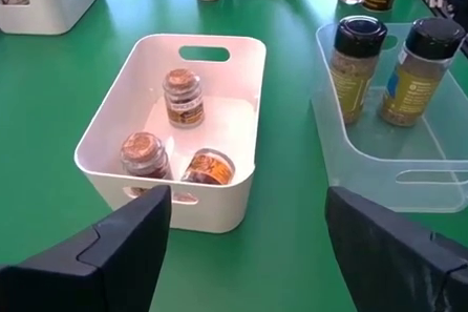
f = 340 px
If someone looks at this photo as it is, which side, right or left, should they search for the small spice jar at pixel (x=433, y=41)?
right
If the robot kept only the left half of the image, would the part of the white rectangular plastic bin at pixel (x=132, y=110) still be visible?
yes
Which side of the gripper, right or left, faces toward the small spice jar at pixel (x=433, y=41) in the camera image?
right
